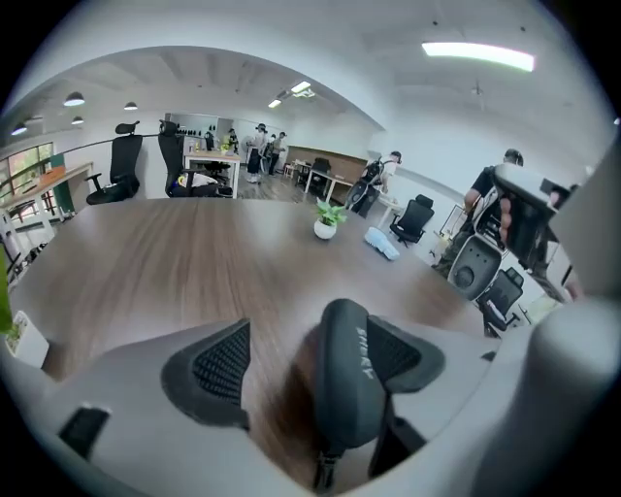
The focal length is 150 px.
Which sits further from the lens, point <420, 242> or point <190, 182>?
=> Point <420, 242>
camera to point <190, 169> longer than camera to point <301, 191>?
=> No
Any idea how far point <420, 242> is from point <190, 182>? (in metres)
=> 3.60m
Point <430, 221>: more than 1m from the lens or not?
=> Yes
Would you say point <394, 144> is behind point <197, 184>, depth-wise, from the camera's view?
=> Yes
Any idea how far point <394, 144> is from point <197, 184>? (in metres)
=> 3.48m
